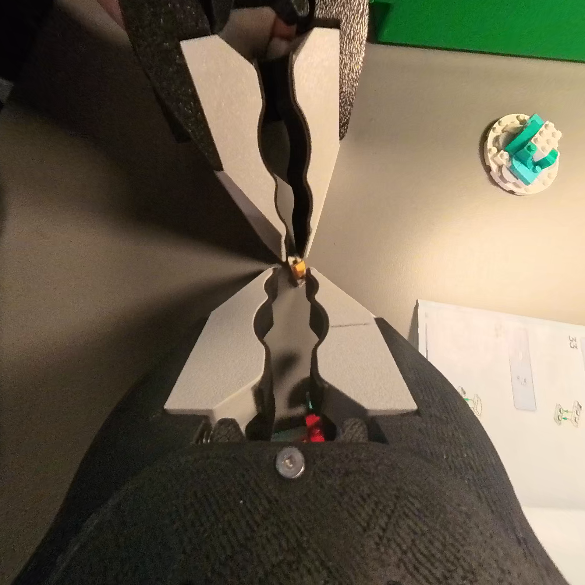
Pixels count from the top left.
Input: Tell me how far into the scene pixel (65, 425) sits, measured from the camera. I need it in centimeters. Tell me briefly.
Output: In camera coordinates, pixel (65, 425) has a depth of 13.3 cm.
Input: what is distance of pixel (183, 583) to the camera
I need it in centimeters. Tell me briefly.
Output: Measured from the camera, pixel (183, 583) is 3.7 cm away.
Input: Find the distance between pixel (306, 115) and the camera. I need it in centimeters. Tell me briefly.
Output: Measured from the camera, pixel (306, 115) is 10.9 cm away.
Input: distance from camera to pixel (78, 241) in centimeters? Tell me briefly.
Output: Pixel (78, 241) sits 14.2 cm from the camera.
